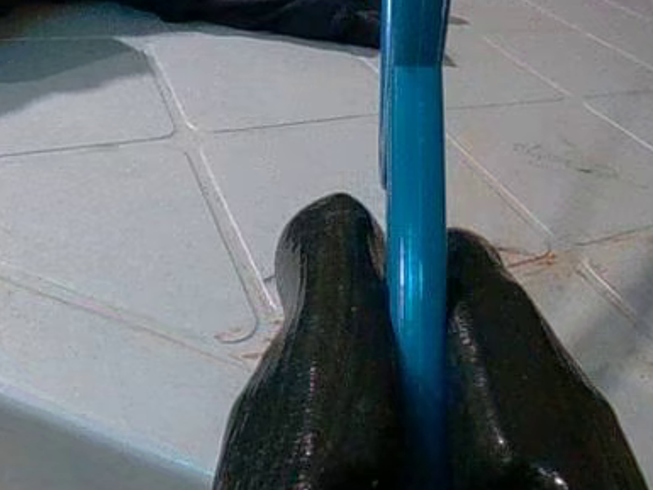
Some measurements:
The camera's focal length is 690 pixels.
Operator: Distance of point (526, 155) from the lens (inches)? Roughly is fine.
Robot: Its depth is about 11 inches.
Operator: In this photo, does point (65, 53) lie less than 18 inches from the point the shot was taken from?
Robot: Yes
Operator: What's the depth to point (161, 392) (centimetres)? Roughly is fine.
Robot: 15 centimetres.
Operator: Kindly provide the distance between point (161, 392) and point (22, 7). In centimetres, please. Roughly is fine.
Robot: ~26 centimetres
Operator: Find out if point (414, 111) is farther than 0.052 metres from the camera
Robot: Yes
